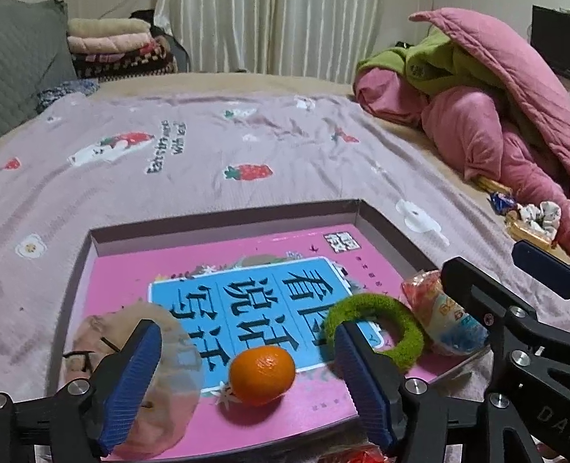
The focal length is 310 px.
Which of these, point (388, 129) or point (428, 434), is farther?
point (388, 129)

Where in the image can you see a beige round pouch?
(151, 396)

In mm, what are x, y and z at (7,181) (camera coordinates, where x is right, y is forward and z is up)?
(-460, 354, 93)

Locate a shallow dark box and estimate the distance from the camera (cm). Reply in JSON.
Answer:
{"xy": [385, 227], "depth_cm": 31.9}

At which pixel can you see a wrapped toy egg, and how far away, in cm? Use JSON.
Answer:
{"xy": [445, 316], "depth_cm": 18.6}

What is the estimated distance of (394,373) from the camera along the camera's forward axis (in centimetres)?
8.3

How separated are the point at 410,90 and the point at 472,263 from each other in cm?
73.8

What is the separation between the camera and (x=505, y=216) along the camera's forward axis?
46.8 centimetres

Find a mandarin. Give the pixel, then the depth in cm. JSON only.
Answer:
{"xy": [262, 374], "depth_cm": 15.1}

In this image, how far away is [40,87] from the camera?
2.879 feet

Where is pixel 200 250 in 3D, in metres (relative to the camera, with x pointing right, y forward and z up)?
(-0.083, 0.293, -0.019)

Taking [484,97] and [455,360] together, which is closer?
[455,360]

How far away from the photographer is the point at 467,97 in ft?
1.848

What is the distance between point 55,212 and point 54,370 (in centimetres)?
25.0

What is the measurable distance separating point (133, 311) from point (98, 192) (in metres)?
0.279

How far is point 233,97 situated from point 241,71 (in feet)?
6.324

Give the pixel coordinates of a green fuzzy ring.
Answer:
(377, 331)

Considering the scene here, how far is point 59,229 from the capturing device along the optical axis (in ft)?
0.928

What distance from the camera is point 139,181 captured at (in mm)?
400

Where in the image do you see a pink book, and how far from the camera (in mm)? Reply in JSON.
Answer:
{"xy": [136, 276], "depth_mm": 252}

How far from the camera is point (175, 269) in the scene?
267 millimetres

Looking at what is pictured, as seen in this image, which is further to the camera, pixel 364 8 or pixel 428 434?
pixel 364 8

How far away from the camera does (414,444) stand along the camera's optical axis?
54 mm
